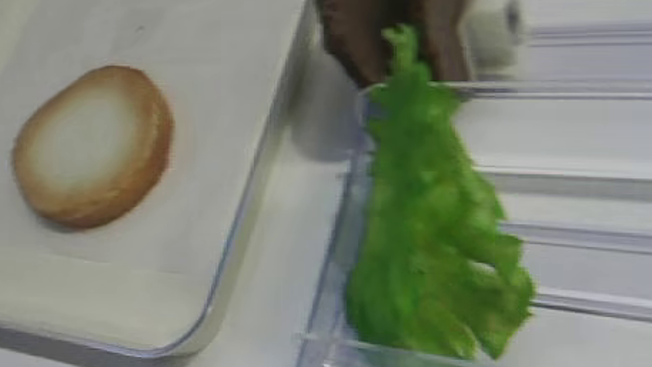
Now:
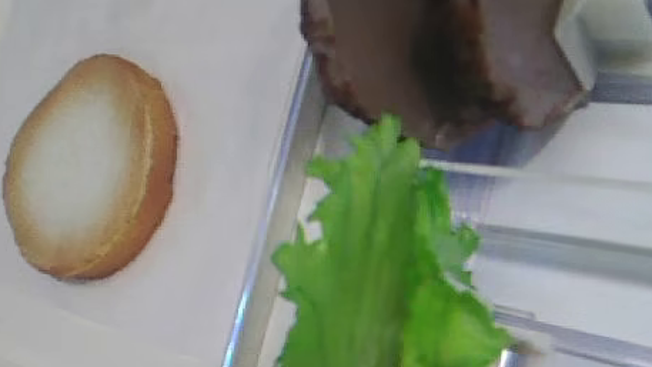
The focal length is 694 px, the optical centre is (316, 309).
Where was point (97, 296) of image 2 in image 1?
[91, 240]
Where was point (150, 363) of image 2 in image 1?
[140, 283]
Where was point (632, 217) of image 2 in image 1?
[499, 156]
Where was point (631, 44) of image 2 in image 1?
[496, 52]
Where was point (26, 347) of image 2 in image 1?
[14, 287]
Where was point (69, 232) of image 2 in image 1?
[77, 184]
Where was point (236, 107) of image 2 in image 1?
[223, 104]
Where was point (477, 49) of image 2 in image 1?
[422, 14]
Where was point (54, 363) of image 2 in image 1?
[44, 295]
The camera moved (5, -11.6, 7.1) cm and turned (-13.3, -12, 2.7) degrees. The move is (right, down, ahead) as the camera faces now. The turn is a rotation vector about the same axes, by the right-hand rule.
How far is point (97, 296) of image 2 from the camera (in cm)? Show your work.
In image 1: (91, 240)
Lens distortion: small
With the camera's turn undone = (91, 240) rotated by (13.3, 12, -2.7) degrees = (230, 85)
Disparity in y = 85 - 296 = -211 px
Pixels from centre = 85 - 309 = -224 px
Depth = (focal length * move down - pixels from centre * move ahead) / disparity = (694 * (-11.6) - (-224) * 7.1) / (-211) = (-8050.4 - (-1590.4)) / (-211) = -6460 / (-211) = 30.6 cm
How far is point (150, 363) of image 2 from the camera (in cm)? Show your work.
In image 1: (140, 283)
Lens distortion: small
With the camera's turn undone = (140, 283) rotated by (13.3, 12, -2.7) degrees = (281, 125)
Disparity in y = 125 - 363 = -238 px
Pixels from centre = 125 - 309 = -184 px
Depth = (focal length * move down - pixels from centre * move ahead) / disparity = (694 * (-11.6) - (-184) * 7.1) / (-238) = (-8050.4 - (-1306.4)) / (-238) = -6744 / (-238) = 28.3 cm
